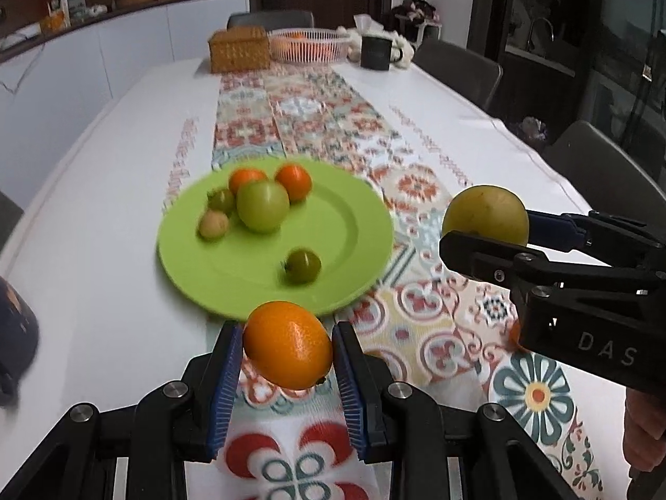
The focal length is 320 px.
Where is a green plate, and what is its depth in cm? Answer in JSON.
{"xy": [344, 221], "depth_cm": 31.3}
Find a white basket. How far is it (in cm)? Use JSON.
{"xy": [323, 46], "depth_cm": 74.1}
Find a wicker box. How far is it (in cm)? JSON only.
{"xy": [236, 49], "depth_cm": 69.9}
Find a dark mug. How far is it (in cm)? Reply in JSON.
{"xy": [376, 49], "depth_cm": 71.9}
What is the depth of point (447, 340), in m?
0.225
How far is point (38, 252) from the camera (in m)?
0.301
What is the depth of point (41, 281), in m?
0.271
